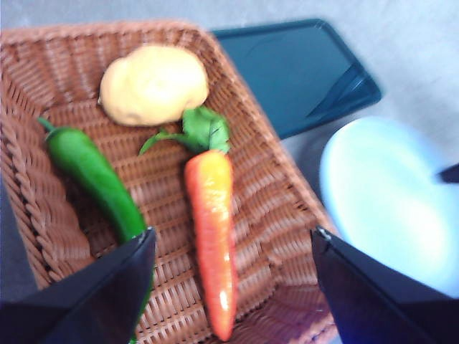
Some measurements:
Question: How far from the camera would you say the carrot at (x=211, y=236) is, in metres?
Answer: 0.254

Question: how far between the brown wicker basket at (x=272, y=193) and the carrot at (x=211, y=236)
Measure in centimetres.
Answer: 6.6

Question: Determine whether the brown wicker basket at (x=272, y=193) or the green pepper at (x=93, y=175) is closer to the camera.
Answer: green pepper

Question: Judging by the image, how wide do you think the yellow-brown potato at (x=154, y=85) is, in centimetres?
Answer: 9.2

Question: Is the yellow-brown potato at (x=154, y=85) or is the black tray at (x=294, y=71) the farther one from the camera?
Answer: black tray

